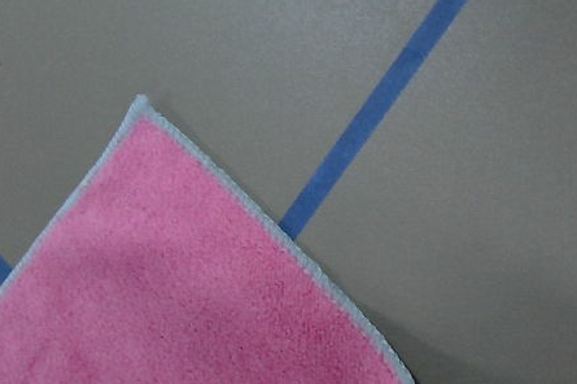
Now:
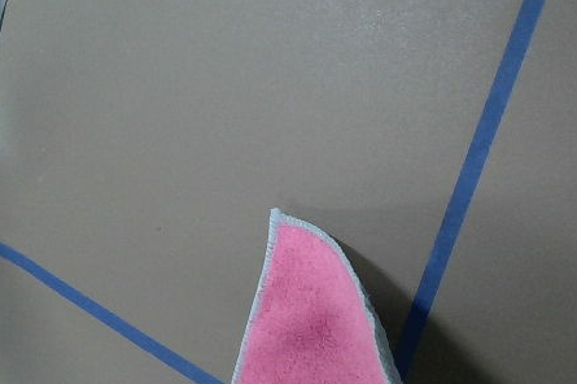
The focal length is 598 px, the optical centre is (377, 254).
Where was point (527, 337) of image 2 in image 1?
[399, 298]
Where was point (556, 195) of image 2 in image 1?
[484, 133]
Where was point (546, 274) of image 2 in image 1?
[445, 226]
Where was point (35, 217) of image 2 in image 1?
out of view
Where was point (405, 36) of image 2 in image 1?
out of view
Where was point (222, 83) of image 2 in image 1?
out of view
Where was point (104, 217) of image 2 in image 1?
out of view
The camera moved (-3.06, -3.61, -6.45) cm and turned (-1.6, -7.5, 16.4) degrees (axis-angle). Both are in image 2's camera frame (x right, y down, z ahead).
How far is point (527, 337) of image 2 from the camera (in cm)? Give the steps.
Same point in image 1: (399, 298)
Lens distortion: small
Without the rotation = (399, 298) rotated by (1.6, 7.5, -16.4) degrees = (486, 263)
Parallax in y = 263 − 337 = -74 px
Pixels from centre = 263 − 254 = 9 px
Depth = (focal length × move down − pixels from centre × move ahead) / parallax = (598 × (-3.61) − 9 × (-6.45)) / (-74) = (-2158.78 − (-58.05)) / (-74) = -2100.73 / (-74) = 28.4 cm
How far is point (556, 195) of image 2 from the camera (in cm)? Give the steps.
Same point in image 1: (484, 133)
Lens distortion: small
Without the rotation = (484, 133) rotated by (1.6, 7.5, -16.4) degrees = (524, 74)
Parallax in y = 74 − 195 = -121 px
Pixels from centre = 74 − 254 = -180 px
Depth = (focal length × move down − pixels from centre × move ahead) / parallax = (598 × (-3.61) − (-180) × (-6.45)) / (-121) = (-2158.78 − 1161) / (-121) = -3319.78 / (-121) = 27.4 cm
